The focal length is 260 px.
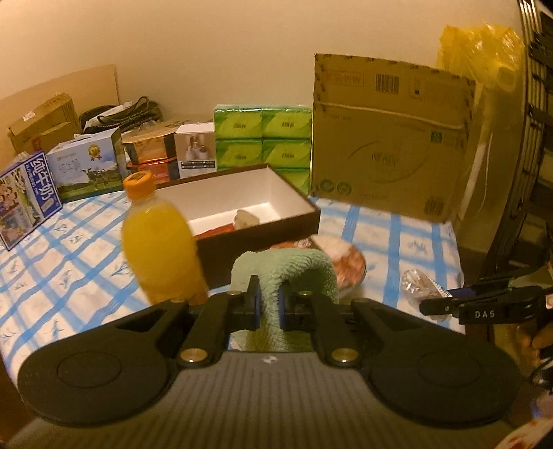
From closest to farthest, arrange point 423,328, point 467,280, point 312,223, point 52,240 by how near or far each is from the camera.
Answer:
1. point 423,328
2. point 312,223
3. point 52,240
4. point 467,280

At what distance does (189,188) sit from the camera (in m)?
0.593

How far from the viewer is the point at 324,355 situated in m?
0.060

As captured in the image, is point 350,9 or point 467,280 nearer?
point 350,9

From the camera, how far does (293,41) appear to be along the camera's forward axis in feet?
3.205

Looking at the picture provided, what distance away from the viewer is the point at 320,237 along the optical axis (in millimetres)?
449

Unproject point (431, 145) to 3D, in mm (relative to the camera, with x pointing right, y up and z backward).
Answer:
(387, 176, -511)

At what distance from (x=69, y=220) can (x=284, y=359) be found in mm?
867

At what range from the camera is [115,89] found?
4.819 feet

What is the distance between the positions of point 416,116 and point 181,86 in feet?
4.269

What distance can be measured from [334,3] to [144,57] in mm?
1189

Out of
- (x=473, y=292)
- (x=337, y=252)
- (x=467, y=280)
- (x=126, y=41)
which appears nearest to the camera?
(x=473, y=292)

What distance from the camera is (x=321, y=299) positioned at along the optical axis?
10.1cm

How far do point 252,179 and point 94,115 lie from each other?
136.2 centimetres

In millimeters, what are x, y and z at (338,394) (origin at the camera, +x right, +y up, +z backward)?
(15, -38, -45)

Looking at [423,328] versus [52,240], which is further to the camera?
[52,240]

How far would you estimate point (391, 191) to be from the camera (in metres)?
0.623

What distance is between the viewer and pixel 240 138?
0.676 metres

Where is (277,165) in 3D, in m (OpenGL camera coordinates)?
(0.023, 0.149, -0.707)

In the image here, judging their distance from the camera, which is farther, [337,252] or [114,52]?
[114,52]

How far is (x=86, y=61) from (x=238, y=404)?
202.0 cm

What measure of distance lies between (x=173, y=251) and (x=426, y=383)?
0.259 meters

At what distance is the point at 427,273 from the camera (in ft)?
1.533
